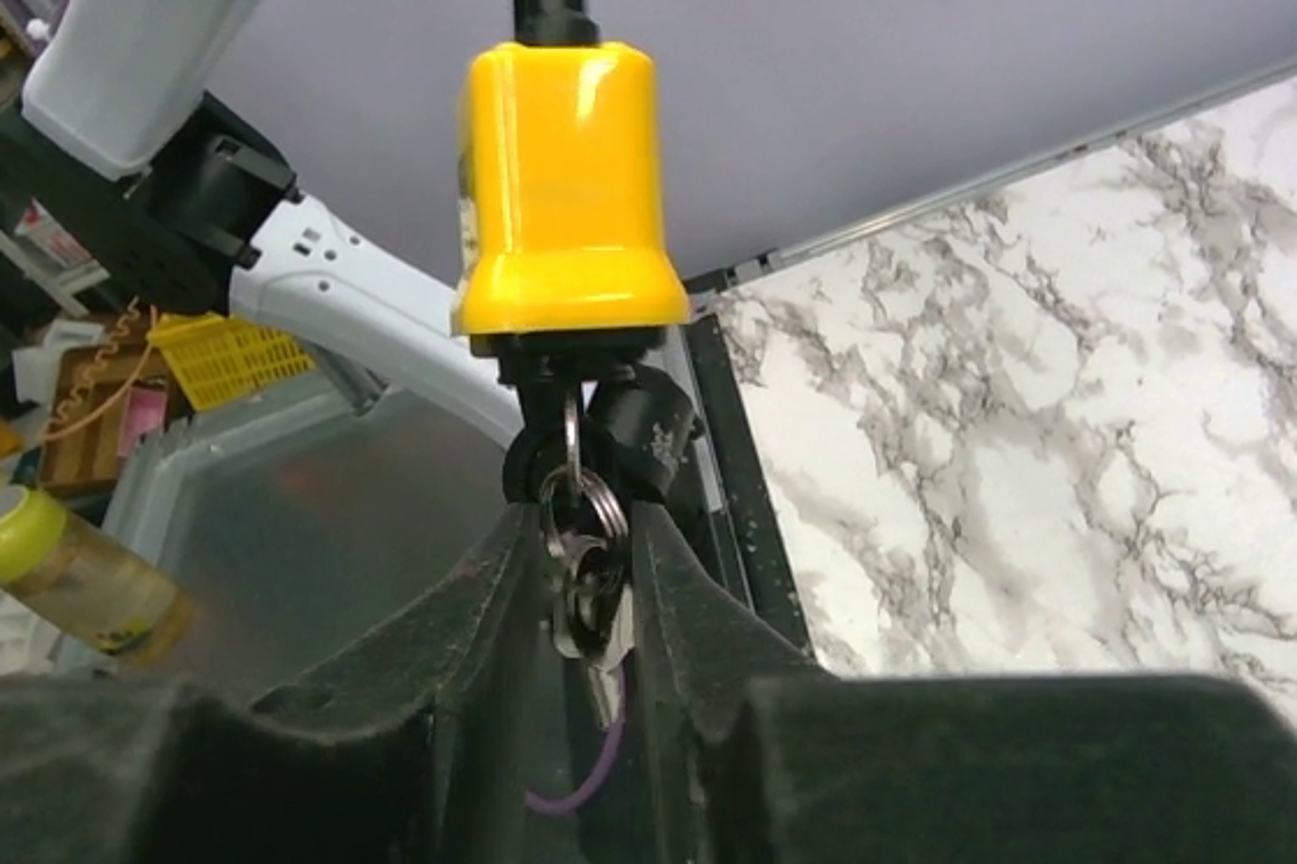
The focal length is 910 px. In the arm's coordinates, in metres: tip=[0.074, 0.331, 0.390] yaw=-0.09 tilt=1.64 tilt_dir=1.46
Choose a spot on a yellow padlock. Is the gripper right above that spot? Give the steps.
Yellow padlock: at (559, 156)
Where the gripper would land: below the picture
Gap right in the picture ~ 0.022 m
Gap up in the picture ~ 0.003 m
Picture right, in the arm's axes = (cos(yaw), sin(yaw)) = (cos(-0.09), sin(-0.09)) = (0.996, -0.090)
Picture up, in the arm's axes = (-sin(yaw), cos(yaw)) = (0.090, 0.996)
Move = gap right * picture right + gap up * picture up = 0.022 * (0.996, -0.090) + 0.003 * (0.090, 0.996) = (0.022, 0.001) m
New position = tip + move = (0.074, 0.331) + (0.022, 0.001) = (0.096, 0.332) m
Distance to move = sqrt(0.022**2 + 0.001**2) = 0.022 m
Lined up (within 0.02 m)? 0.022 >= 0.02, so no
